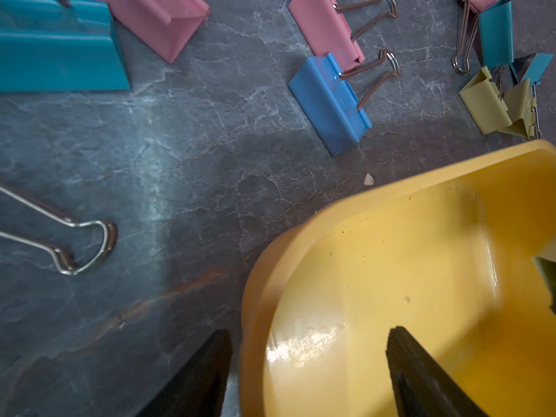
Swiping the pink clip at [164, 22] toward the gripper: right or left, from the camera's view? right
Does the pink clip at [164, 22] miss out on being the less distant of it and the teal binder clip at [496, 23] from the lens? no
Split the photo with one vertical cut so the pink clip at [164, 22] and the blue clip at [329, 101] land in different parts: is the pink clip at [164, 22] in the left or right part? left
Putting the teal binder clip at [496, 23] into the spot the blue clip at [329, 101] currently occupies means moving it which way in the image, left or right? left
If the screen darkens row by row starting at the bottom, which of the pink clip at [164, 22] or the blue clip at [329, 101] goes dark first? the blue clip
